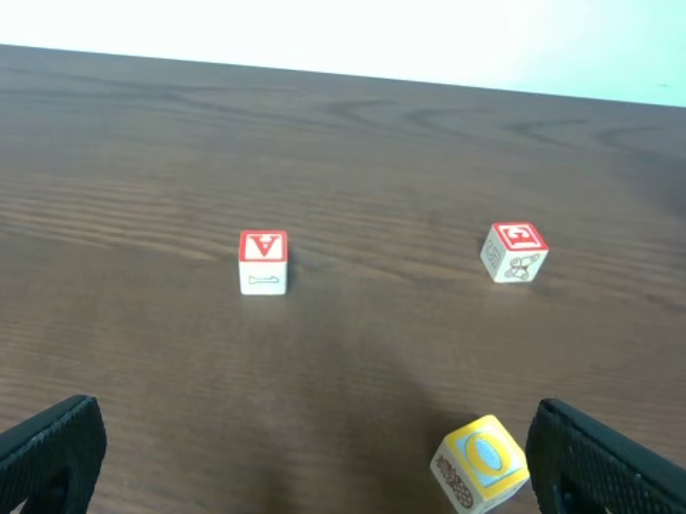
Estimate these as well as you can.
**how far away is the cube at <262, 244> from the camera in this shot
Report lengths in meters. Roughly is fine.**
I'd say 0.30 m.

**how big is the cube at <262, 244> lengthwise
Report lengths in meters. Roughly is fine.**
About 0.04 m.

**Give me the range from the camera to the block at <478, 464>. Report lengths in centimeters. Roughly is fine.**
It's 20 cm away.

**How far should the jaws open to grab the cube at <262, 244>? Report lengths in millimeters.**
29 mm, roughly.

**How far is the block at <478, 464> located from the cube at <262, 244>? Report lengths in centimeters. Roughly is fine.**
It's about 17 cm.

